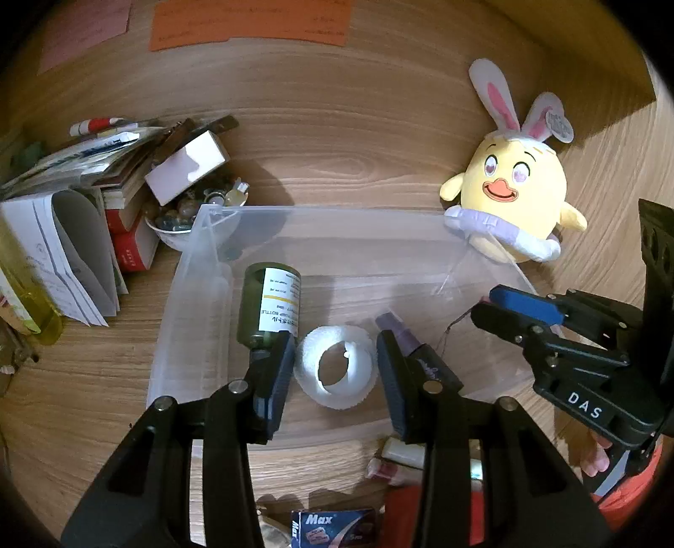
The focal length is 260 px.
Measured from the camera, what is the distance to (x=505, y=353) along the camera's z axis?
0.21 meters

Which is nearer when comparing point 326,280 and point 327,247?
point 327,247

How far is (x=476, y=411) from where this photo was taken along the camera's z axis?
0.07 meters

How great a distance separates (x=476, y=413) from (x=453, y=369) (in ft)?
0.47

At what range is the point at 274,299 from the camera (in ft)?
0.51

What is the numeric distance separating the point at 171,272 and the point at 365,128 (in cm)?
26.8

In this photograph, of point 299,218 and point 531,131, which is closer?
point 299,218

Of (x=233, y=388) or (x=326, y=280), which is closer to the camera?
(x=233, y=388)

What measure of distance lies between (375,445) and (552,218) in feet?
1.01

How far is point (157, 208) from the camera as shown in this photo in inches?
7.52

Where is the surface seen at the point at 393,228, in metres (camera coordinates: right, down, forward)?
(0.049, -0.038, 0.217)

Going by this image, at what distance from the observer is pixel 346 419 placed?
0.509ft

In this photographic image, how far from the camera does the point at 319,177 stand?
303 millimetres

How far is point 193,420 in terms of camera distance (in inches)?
2.49

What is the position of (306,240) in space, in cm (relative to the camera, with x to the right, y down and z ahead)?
(-2.4, -2.6, 21.0)

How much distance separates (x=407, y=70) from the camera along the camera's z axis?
0.23 metres

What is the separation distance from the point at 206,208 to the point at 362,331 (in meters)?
0.14

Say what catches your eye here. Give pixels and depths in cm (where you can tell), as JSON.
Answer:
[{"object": "small purple spray bottle", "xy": [398, 332]}, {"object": "dark green bottle", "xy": [269, 307], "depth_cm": 15.1}, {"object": "white tape roll", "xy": [335, 366], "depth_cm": 18.3}, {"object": "yellow chick plush", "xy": [511, 202], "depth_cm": 24.2}, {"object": "clear plastic bin", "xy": [185, 295]}, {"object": "Max staple box", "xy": [332, 526]}]
